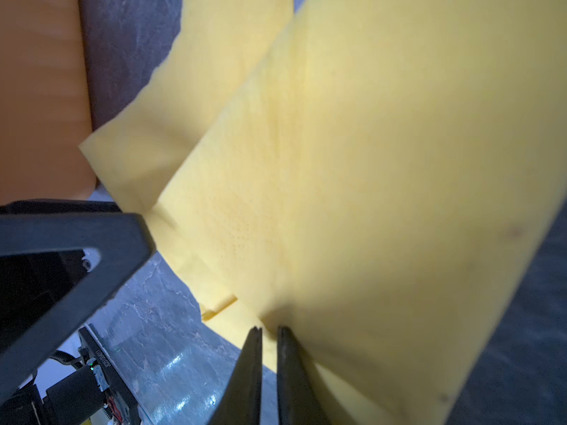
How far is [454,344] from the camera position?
6.5 centimetres

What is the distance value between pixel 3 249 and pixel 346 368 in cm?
10.9

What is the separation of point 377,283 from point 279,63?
64 millimetres

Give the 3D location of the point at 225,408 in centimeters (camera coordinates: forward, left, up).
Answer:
(6.0, 1.5, -4.6)

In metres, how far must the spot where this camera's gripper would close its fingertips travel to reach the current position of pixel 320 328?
0.026

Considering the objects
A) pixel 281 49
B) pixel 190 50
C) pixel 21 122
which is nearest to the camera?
pixel 281 49

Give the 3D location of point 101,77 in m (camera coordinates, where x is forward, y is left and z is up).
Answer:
(0.143, 0.117, 0.081)

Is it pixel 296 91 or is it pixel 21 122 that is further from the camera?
pixel 21 122

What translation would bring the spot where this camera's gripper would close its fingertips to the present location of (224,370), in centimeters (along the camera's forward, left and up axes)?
(4.5, 2.8, -3.9)

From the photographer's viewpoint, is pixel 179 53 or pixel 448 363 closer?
pixel 448 363

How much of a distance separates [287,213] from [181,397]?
0.198m

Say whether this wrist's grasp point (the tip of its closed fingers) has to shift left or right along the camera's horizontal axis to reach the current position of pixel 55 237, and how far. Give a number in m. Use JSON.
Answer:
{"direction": "left", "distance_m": 0.064}

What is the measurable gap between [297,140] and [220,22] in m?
0.047

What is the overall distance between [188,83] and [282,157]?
5.3 centimetres

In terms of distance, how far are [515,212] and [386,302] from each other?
3.5 centimetres

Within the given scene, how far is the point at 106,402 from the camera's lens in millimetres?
326

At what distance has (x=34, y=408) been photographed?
0.273m

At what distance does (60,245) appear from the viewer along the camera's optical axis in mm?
70

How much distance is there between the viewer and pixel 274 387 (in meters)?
0.066

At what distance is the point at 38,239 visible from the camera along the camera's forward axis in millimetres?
68

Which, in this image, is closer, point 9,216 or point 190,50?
point 9,216

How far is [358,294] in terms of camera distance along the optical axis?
0.074 metres

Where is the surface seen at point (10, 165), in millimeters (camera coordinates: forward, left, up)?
(132, 164, 26)

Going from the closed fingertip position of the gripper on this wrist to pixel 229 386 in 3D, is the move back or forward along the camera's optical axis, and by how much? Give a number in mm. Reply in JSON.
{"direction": "back", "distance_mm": 29}

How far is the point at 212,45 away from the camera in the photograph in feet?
0.260

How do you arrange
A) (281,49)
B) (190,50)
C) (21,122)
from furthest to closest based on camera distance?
(21,122)
(190,50)
(281,49)

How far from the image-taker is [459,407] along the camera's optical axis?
6.9 cm
